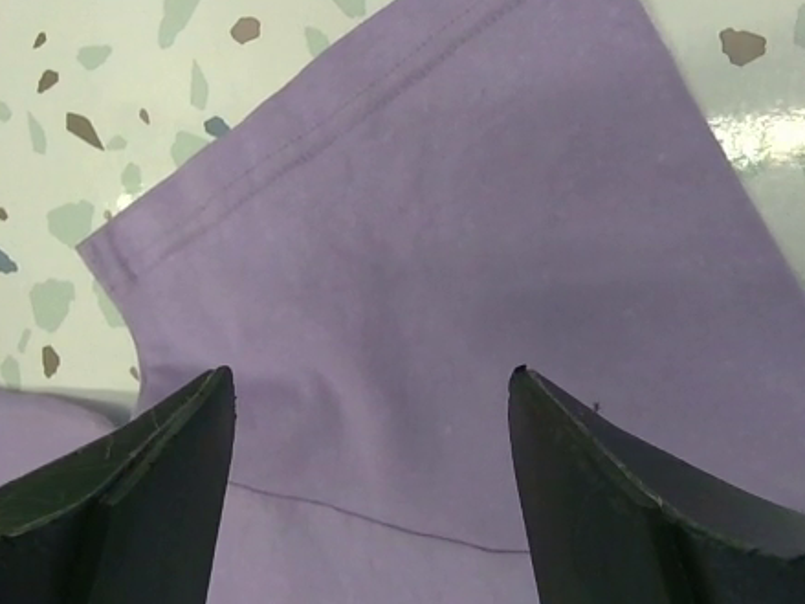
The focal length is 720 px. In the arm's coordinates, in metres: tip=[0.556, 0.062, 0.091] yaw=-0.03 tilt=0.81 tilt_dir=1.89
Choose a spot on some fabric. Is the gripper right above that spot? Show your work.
Fabric: at (490, 188)
Going straight down, the gripper lands at: (452, 331)
Gap right in the image ~ 0.012 m
Gap up in the image ~ 0.042 m
Image right, in the arm's axes = (cos(yaw), sin(yaw)) = (cos(-0.03), sin(-0.03)) = (1.000, -0.030)
Image up, in the arm's axes = (-sin(yaw), cos(yaw)) = (0.030, 1.000)
Move = gap right * image right + gap up * image up = 0.012 * (1.000, -0.030) + 0.042 * (0.030, 1.000) = (0.013, 0.042) m
New position = tip + move = (0.556, 0.062) + (0.013, 0.042) = (0.569, 0.104) m
Length of the move = sqrt(0.013**2 + 0.042**2) = 0.044 m
Lined up (within 0.02 m)? 0.044 >= 0.02, so no
